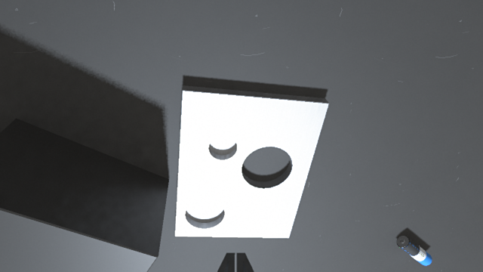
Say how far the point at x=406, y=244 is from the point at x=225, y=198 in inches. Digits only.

8.1

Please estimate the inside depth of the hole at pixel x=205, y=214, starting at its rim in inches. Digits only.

0.3

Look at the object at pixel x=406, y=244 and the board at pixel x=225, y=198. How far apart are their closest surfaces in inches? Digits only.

5.0

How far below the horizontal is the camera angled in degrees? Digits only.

59

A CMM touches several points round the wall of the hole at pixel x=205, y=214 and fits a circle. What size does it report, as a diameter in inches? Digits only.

1.4

